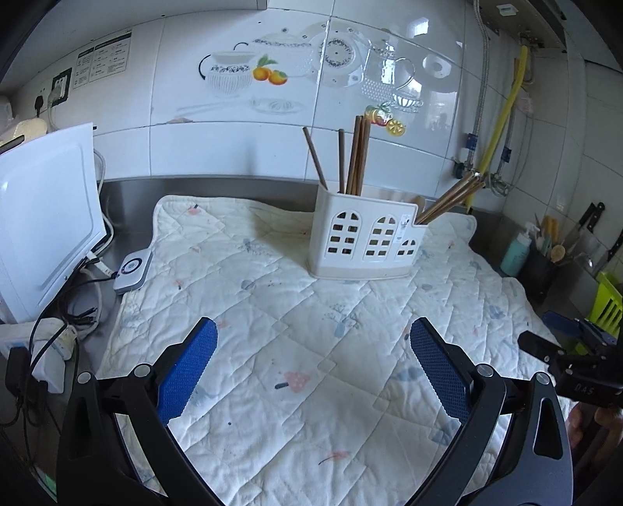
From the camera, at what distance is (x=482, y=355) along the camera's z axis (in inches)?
10.46

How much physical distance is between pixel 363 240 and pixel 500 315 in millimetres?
313

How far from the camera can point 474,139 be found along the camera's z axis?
0.431 meters

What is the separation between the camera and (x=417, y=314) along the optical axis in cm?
33.6

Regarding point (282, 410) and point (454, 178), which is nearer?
point (282, 410)

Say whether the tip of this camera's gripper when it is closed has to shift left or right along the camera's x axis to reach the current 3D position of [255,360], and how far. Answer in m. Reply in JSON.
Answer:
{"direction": "left", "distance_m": 0.063}

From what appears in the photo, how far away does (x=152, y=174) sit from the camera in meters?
0.397

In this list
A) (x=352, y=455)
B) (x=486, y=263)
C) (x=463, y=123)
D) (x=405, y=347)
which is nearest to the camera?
(x=352, y=455)

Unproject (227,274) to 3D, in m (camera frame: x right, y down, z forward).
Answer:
(-0.132, 0.035, 0.350)

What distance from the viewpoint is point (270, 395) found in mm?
203

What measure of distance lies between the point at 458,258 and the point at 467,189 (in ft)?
0.868

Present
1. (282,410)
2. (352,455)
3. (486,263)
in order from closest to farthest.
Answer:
1. (352,455)
2. (282,410)
3. (486,263)

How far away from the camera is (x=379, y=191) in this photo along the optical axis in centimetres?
38.6

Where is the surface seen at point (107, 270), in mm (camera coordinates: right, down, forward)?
(-353, 31, 297)

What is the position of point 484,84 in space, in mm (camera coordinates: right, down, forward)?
(396, -390, 344)

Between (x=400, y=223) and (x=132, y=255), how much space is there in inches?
17.66

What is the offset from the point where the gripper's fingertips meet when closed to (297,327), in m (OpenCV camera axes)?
(-0.020, 0.059, 0.156)

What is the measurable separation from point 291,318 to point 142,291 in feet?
0.717

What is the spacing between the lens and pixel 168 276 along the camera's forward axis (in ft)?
1.050

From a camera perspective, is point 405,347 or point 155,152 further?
point 155,152

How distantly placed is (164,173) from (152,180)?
3.1 cm

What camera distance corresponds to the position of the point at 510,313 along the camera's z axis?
0.346 m

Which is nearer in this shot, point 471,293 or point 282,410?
point 282,410

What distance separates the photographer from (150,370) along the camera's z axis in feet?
0.203

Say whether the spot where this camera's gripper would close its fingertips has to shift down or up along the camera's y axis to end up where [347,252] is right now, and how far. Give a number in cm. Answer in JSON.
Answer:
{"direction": "up", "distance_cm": 3.4}

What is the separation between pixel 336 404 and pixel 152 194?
491mm

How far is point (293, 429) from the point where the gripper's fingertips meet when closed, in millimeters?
136
